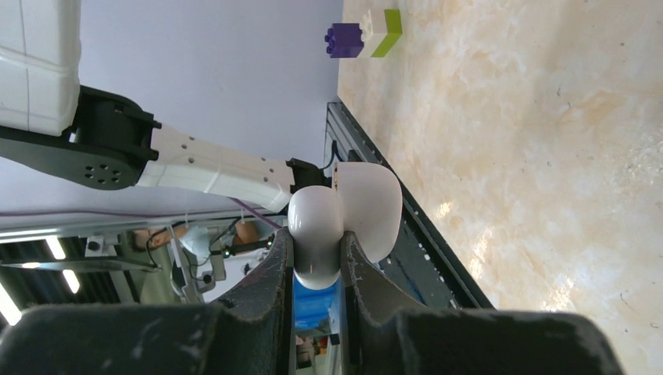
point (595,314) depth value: 20.0 centimeters
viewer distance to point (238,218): 90.2 centimeters
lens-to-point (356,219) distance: 13.8 centimeters
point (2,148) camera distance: 30.0 centimeters
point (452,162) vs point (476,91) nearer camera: Point (476,91)
